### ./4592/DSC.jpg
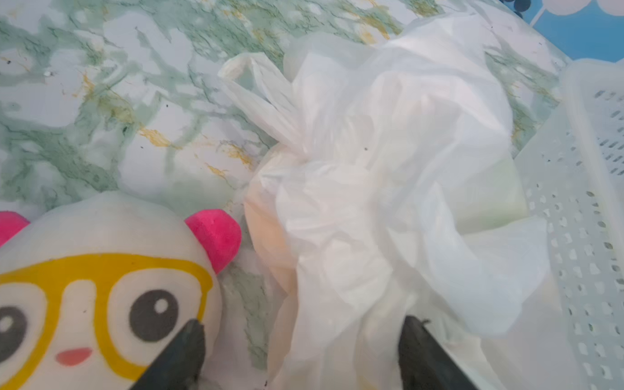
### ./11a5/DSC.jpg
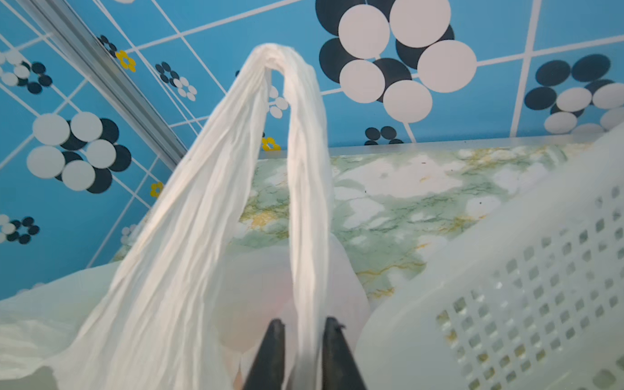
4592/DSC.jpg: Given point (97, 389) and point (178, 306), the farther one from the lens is point (178, 306).
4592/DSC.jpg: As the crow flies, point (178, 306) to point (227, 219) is 6.2 cm.
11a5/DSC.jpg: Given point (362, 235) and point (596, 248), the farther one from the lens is point (362, 235).
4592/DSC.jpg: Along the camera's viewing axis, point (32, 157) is 21.5 cm out.
